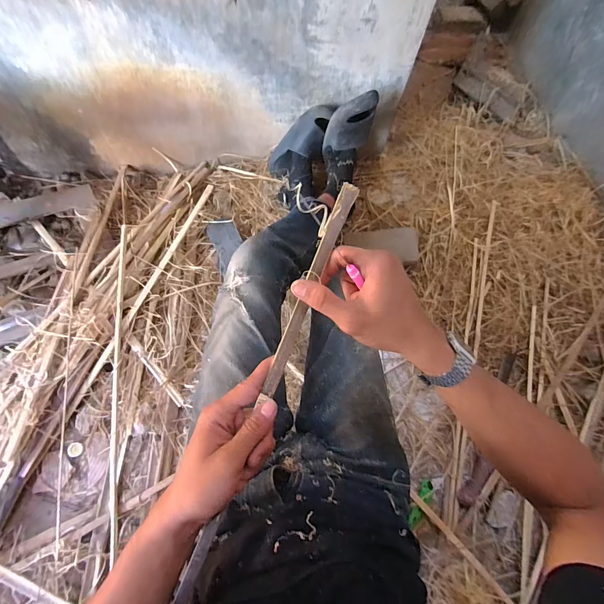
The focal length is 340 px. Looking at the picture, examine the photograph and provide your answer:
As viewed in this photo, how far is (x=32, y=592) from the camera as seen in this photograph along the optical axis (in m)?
0.699

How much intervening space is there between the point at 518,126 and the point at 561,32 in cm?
34.4

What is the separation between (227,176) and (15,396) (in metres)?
0.809

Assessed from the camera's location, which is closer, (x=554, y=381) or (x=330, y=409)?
(x=330, y=409)

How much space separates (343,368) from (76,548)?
2.276 feet

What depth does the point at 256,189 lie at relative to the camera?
107.4cm

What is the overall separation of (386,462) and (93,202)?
1080 mm

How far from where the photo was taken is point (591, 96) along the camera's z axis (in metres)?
1.106

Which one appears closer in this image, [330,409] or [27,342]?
[330,409]

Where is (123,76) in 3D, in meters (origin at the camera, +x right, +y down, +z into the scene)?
(-0.438, -0.554, 0.829)

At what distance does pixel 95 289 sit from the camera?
934 mm

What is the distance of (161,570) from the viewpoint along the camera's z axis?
315 mm

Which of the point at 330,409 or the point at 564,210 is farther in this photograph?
the point at 564,210

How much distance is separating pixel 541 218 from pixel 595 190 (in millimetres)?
178

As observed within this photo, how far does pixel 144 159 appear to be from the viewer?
43.29 inches

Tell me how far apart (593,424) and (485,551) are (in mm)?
419

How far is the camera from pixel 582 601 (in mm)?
292

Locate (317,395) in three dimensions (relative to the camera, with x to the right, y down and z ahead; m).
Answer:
(0.028, 0.168, 0.616)

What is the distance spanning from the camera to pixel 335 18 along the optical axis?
2.419 ft

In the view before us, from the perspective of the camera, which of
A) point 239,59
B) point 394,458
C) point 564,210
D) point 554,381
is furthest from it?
point 564,210

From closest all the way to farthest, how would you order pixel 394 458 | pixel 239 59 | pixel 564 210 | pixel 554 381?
pixel 394 458
pixel 239 59
pixel 554 381
pixel 564 210

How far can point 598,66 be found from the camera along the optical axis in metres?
1.074

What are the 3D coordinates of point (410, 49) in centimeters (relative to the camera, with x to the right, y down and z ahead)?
(26.5, -61.4, 81.5)
